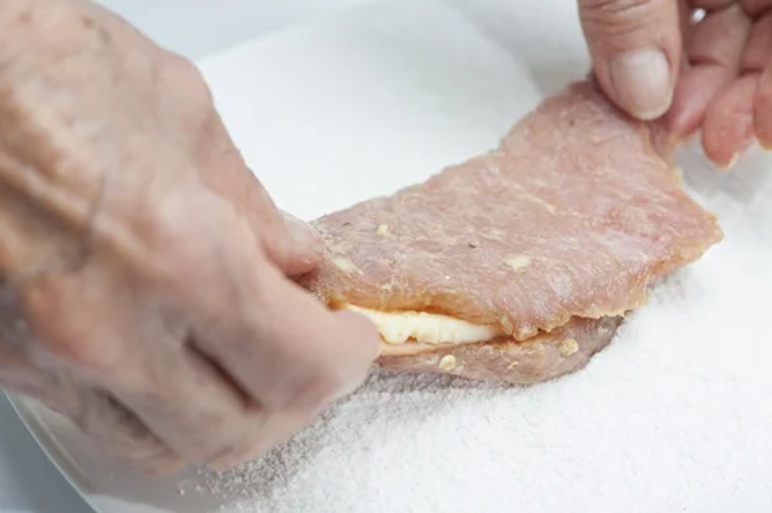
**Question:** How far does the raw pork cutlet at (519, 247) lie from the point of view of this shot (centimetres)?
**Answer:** About 40.2 cm.

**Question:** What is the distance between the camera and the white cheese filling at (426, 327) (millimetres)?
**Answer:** About 381 mm.

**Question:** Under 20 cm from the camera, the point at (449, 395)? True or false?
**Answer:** False.

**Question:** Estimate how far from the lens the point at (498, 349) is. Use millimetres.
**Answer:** About 386 mm.

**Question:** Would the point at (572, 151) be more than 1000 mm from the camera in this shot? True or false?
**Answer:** False.

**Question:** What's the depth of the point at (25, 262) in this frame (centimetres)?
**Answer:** About 30.2 cm.

